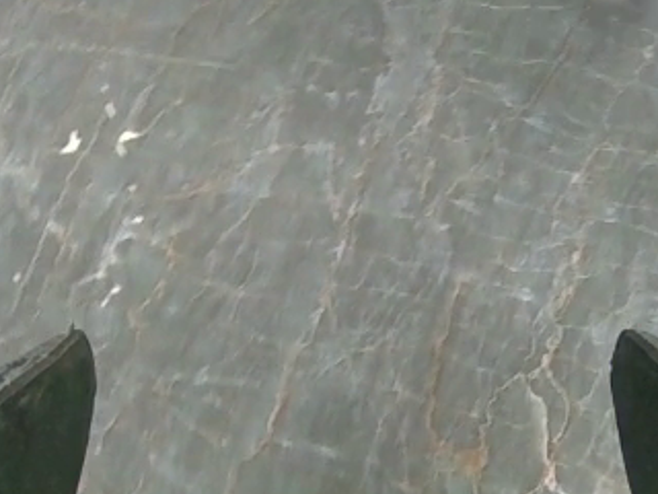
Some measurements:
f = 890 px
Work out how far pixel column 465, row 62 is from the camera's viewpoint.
14.9 inches.
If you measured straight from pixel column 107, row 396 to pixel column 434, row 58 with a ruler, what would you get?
7.6 inches.
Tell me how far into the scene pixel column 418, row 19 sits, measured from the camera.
15.4 inches.
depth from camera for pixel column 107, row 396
13.1 inches.
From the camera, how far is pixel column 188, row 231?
14.1 inches.
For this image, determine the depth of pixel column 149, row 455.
12.6 inches.
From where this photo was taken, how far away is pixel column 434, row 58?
15.0 inches.
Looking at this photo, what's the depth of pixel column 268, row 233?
13.9 inches.
